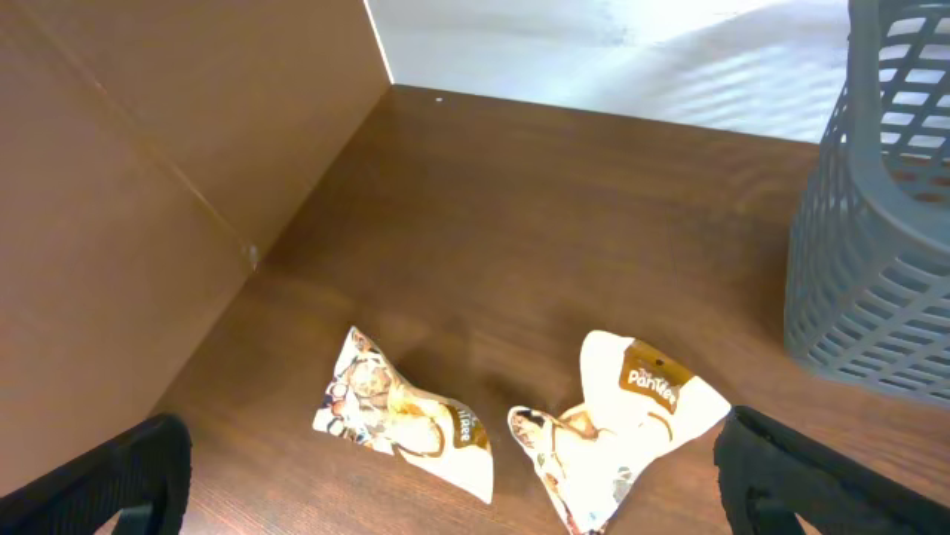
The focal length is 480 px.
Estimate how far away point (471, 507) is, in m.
0.477
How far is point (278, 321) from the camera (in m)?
0.638
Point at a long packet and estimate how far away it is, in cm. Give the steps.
Pixel: (401, 421)
Edges: (334, 378), (489, 444)
Size in the image = sqrt((489 - 334)^2 + (444 - 378)^2) = 168 px
Physical size ≈ 18.0 cm
Distance from the camera = focal length * physical size / size in the image = 480 * 18.0 / 168 = 51.4 cm
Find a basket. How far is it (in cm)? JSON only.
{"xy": [869, 250], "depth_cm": 31.6}
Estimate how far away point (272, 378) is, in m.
0.593
